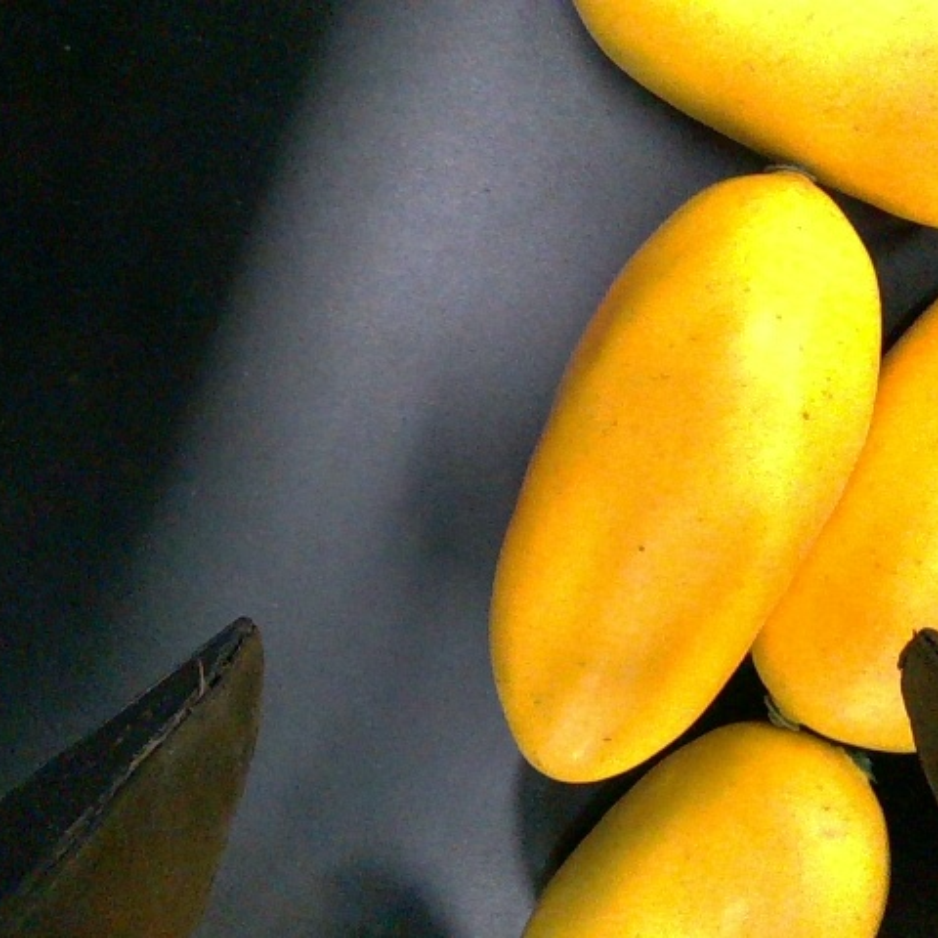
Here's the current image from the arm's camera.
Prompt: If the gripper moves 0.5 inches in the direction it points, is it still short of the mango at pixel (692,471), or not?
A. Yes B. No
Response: A.

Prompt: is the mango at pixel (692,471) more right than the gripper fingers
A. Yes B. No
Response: A.

